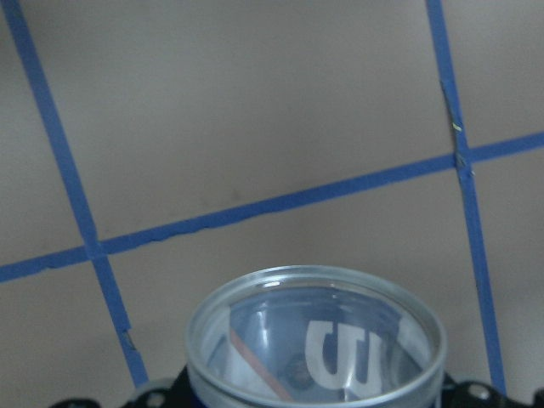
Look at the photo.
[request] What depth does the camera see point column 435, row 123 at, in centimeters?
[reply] 25.0 centimeters or so.
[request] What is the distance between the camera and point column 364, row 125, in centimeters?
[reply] That's 24.6 centimeters.
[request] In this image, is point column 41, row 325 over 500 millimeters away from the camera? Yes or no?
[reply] no
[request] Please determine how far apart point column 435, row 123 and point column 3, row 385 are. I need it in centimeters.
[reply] They're about 31.9 centimeters apart.
